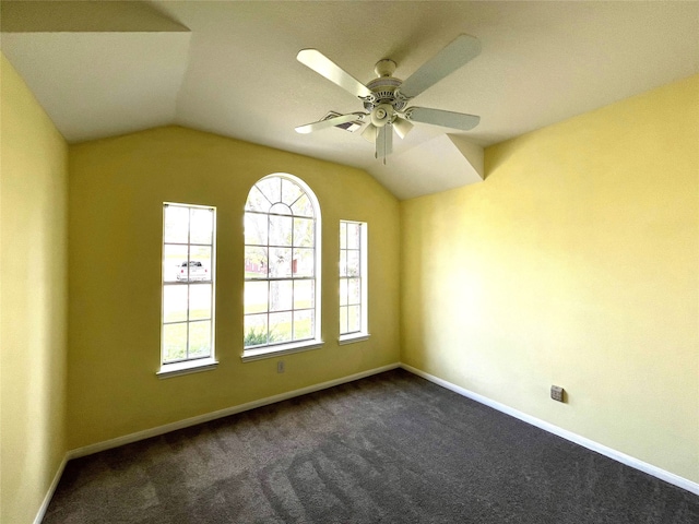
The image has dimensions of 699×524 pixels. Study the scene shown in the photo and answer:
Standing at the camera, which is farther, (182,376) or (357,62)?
(182,376)

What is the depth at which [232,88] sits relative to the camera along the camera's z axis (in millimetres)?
2084

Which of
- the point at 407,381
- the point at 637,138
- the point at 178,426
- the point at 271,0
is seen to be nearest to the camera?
the point at 271,0

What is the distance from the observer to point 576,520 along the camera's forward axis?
1743 mm

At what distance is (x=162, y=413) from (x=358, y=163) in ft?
10.8

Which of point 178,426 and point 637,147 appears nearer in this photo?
point 637,147

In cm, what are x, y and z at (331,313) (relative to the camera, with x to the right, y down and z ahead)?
(-22, 63, 361)

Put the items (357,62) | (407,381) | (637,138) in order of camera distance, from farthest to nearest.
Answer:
(407,381)
(637,138)
(357,62)

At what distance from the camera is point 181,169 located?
271 cm

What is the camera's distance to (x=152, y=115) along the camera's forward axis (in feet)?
7.58

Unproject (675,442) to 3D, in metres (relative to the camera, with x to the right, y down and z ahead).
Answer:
(2.23, 1.24, 2.03)

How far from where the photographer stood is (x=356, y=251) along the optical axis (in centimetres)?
407

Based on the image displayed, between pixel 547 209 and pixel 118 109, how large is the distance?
3518 millimetres

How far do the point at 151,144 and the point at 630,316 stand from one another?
4.11 m

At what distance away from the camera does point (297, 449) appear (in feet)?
7.82

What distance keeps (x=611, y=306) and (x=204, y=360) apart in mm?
3542

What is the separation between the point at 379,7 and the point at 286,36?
1.68 feet

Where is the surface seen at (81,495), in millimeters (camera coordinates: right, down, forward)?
(-1726, 1501, 1907)

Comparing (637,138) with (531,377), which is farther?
(531,377)

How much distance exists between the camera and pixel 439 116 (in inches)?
69.9

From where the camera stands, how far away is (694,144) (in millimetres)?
1960

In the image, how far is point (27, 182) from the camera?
1598 millimetres

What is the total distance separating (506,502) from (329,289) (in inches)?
95.5
